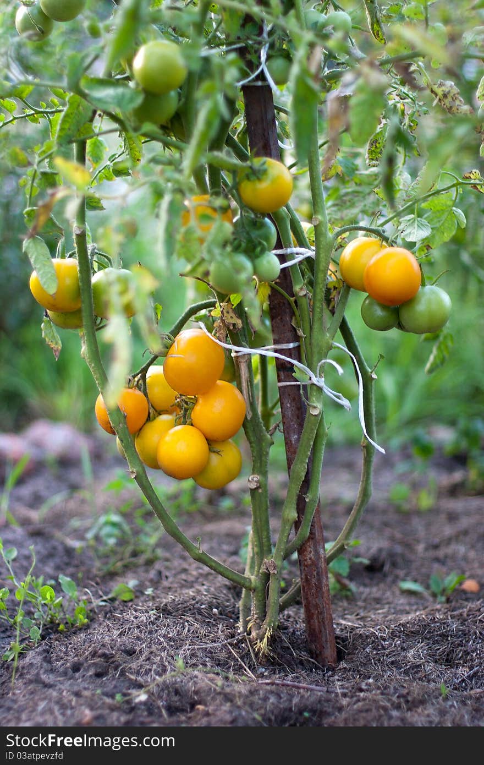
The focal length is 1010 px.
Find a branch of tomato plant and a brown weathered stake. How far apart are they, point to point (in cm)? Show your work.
Branch of tomato plant: pixel (117, 413), depth ≈ 102.7 cm
Brown weathered stake: pixel (293, 408), depth ≈ 110.3 cm
Gap in the image plane ≈ 18.2 cm
Depth gap = 110.3 - 102.7 = 7.6 cm
Total distance = √(gap in the image plane² + depth gap²) = √(18.2² + 7.6²) = 19.7 cm
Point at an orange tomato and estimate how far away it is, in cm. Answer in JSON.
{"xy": [193, 362], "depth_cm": 101.0}
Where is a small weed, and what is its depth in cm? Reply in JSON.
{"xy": [435, 586], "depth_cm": 141.6}
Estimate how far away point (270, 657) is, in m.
1.101
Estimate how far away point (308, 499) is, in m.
1.084
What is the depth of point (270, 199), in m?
0.930
